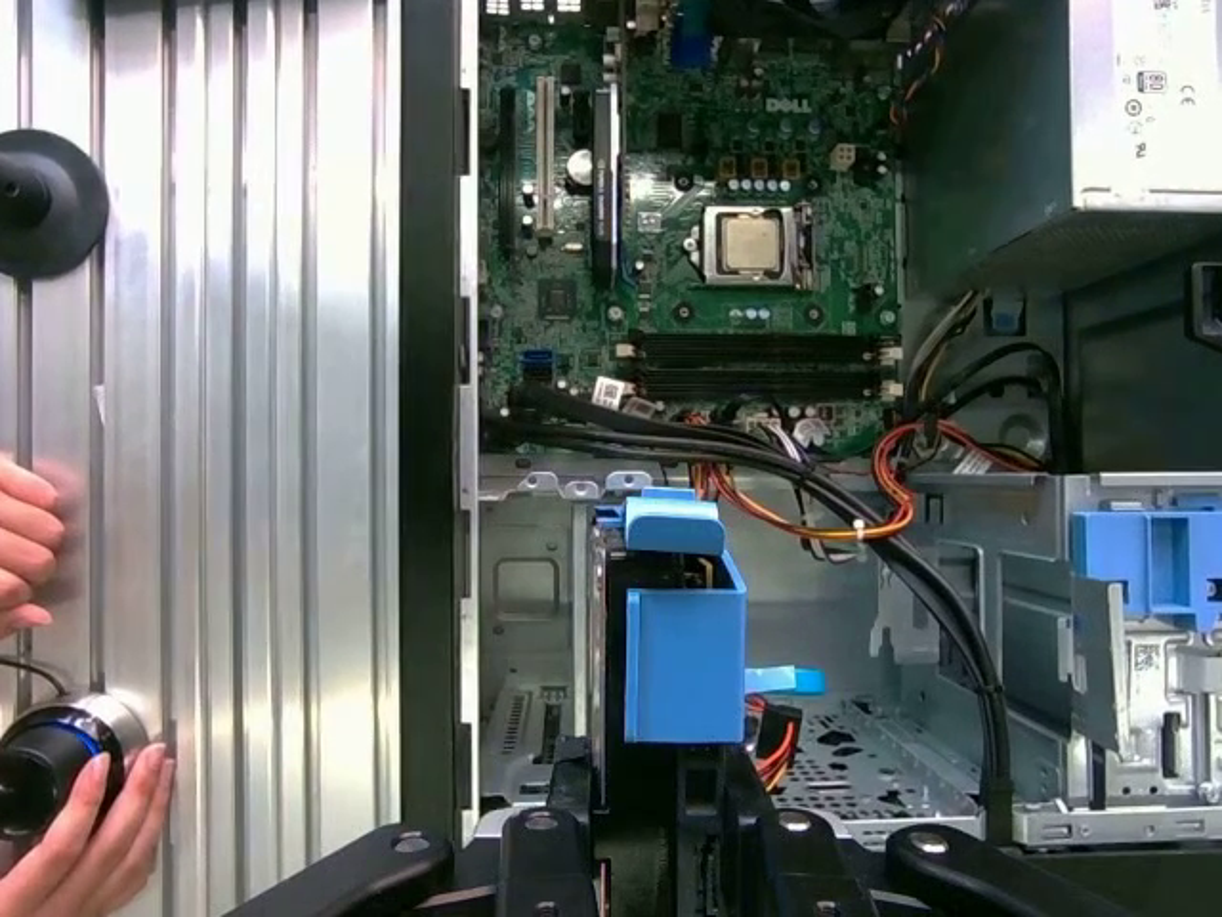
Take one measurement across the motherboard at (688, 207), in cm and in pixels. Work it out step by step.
Actual span ≈ 20.8 cm
Opposite edges: (680, 410), (695, 38)
Apparent span = √((695 - 680)² + (410 - 38)²) = 372 px
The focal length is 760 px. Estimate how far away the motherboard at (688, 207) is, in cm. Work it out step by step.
Distance from the camera = focal length × actual span / apparent span = 760 × 20.8 / 372 = 42.5 cm
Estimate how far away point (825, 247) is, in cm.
43.2
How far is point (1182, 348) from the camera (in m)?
0.357
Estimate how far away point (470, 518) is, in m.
0.269
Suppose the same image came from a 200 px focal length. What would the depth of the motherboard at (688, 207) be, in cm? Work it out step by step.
Distance from the camera = focal length × actual span / apparent span = 200 × 20.8 / 372 = 11.2 cm
